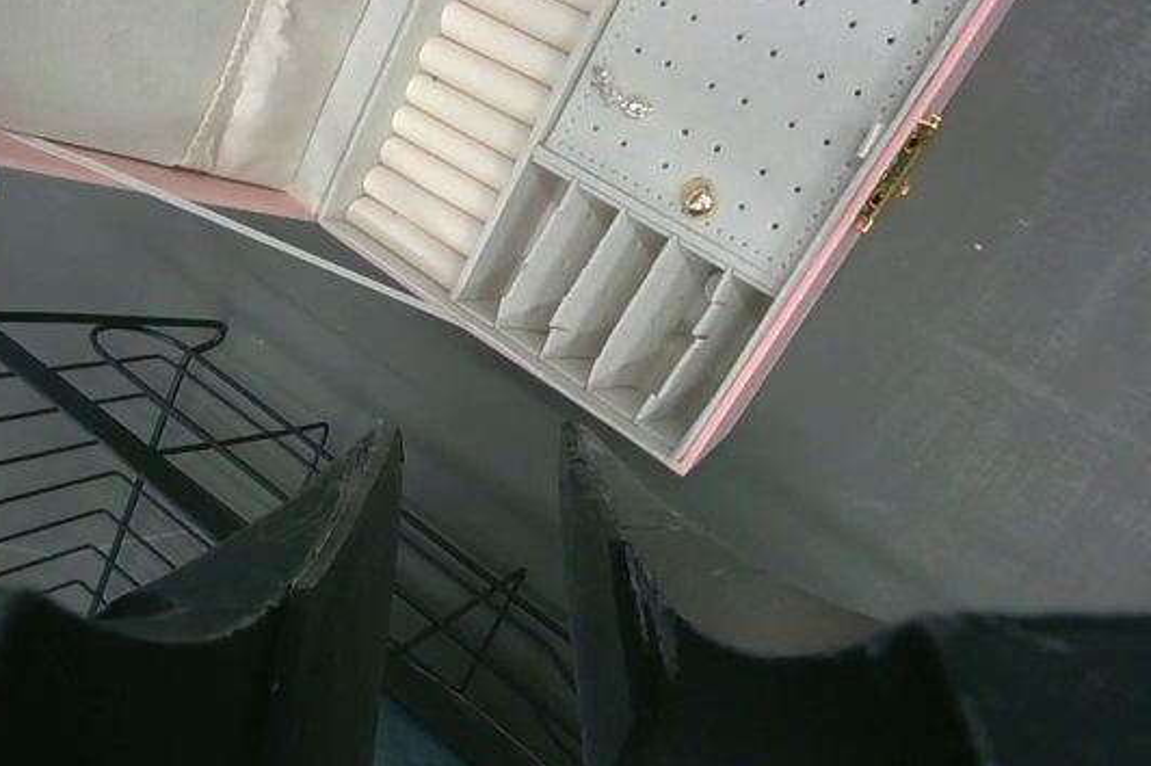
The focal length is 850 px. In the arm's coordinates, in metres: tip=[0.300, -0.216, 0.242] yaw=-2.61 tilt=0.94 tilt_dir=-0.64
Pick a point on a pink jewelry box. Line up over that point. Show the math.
Pink jewelry box: pixel (643, 61)
Where the gripper would land: (690, 385)
Offset right in the picture ≈ -0.015 m
Offset up in the picture ≈ 0.107 m
Picture right, in the arm's axes = (cos(yaw), sin(yaw)) = (cos(-2.61), sin(-2.61)) = (-0.862, -0.507)
Picture up, in the arm's axes = (-sin(yaw), cos(yaw)) = (0.507, -0.862)
Move = offset right × picture right + offset up × picture up = -0.015 × (-0.862, -0.507) + 0.107 × (0.507, -0.862) = (0.067, -0.085) m
New position = tip + move = (0.300, -0.216) + (0.067, -0.085) = (0.367, -0.301) m
Length of the move = √(0.067² + (-0.085)²) = 0.108 m
Lined up to begin with (within 0.02 m)? 0.108 ≥ 0.02, so no
